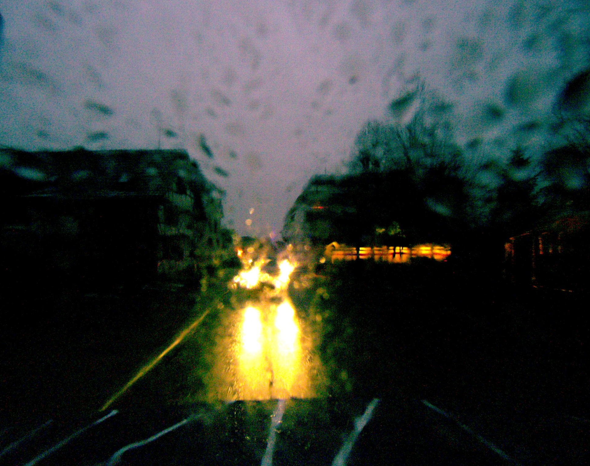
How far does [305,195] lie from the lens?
4096 centimetres

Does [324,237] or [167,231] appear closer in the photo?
[167,231]

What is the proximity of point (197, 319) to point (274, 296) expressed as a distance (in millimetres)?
4661

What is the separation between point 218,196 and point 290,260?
38.0 m

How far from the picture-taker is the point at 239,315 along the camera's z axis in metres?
7.84

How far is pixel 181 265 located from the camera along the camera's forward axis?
19.2 m

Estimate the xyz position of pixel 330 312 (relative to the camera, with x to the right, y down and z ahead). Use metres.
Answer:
(1.05, 2.38, 8.24)

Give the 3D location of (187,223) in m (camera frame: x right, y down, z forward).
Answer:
(-8.13, -0.71, 20.70)

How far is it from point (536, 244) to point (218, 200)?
26.9 m

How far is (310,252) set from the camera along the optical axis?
134 feet

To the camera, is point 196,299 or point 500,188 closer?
point 196,299

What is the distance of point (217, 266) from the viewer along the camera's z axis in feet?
91.7

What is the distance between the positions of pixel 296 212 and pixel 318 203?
9351mm

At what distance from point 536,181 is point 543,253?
8.98 metres

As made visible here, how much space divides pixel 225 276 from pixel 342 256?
2187cm

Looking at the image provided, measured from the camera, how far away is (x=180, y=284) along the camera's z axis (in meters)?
14.4

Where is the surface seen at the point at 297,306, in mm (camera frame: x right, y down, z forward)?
(71, 2497, 9273)

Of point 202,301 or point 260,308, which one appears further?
point 202,301

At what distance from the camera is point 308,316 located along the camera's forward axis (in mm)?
7655

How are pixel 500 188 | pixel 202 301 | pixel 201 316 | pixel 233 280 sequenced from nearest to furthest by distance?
pixel 201 316
pixel 202 301
pixel 500 188
pixel 233 280

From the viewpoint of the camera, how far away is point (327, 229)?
41277mm

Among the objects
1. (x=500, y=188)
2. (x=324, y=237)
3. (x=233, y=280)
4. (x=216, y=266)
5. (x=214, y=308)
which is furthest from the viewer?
(x=324, y=237)

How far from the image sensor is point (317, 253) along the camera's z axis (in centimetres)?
4116
